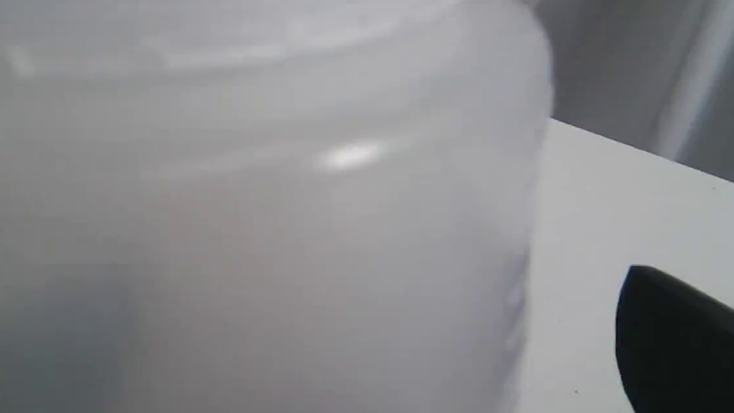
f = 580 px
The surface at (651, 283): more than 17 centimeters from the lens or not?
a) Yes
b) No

b

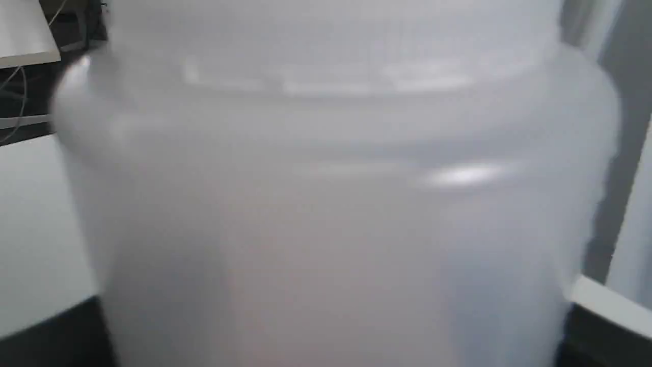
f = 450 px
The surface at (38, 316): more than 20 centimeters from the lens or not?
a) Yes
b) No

a

